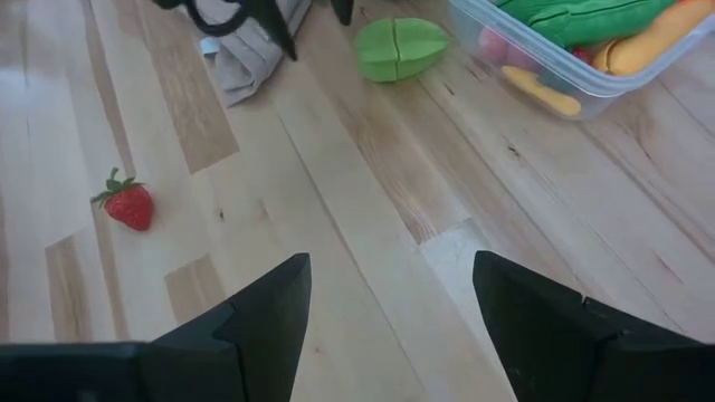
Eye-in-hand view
distance camera the green pod
Measure in cm. About 28.9 cm.
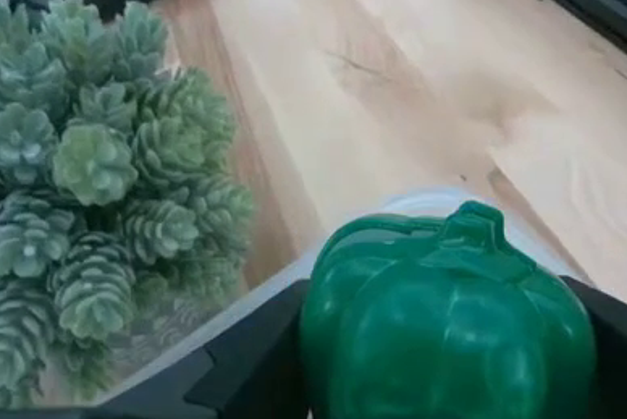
distance camera the green pepper
Measure in cm. About 6.9 cm.
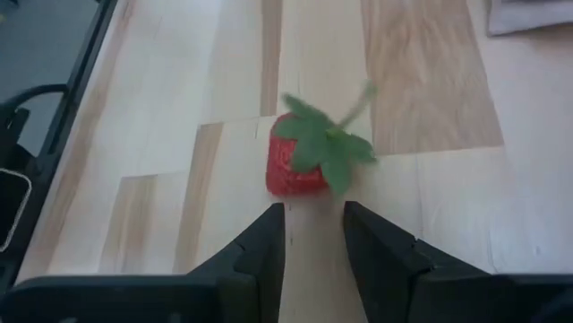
distance camera the strawberry at <300, 161>
Measure in cm. About 10.7 cm.
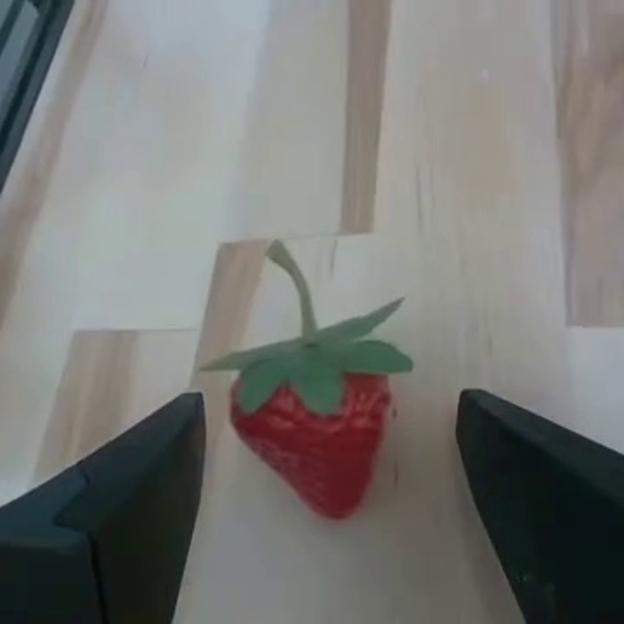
distance camera the small red toy strawberry at <312, 430>
Measure in cm. About 9.1 cm.
